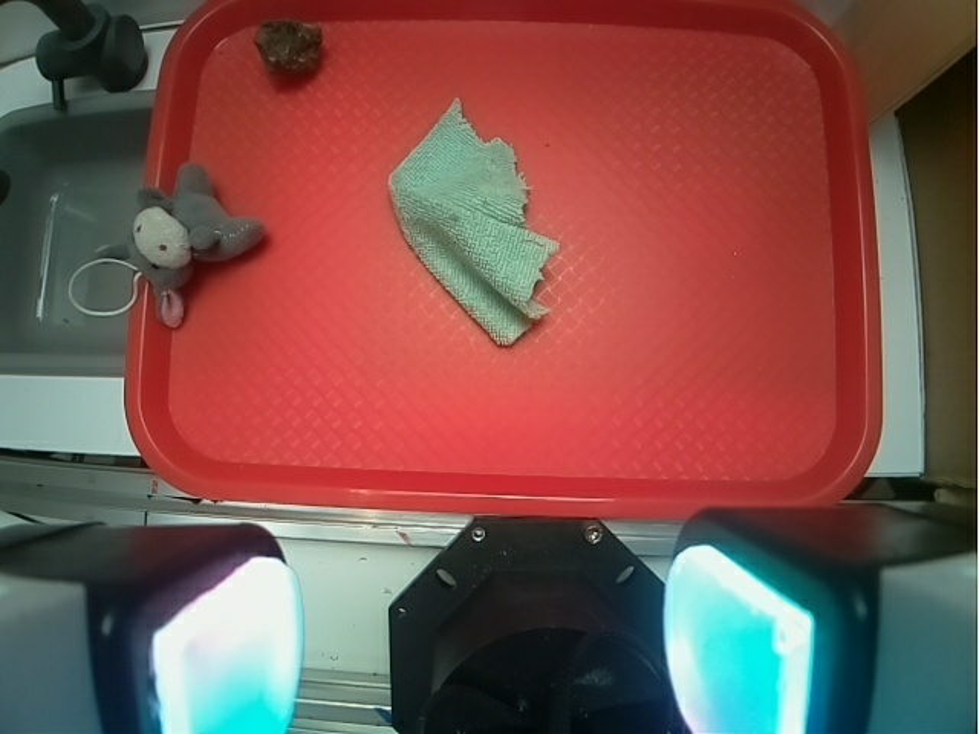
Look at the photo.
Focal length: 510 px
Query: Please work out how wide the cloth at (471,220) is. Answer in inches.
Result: About 2.7 inches.
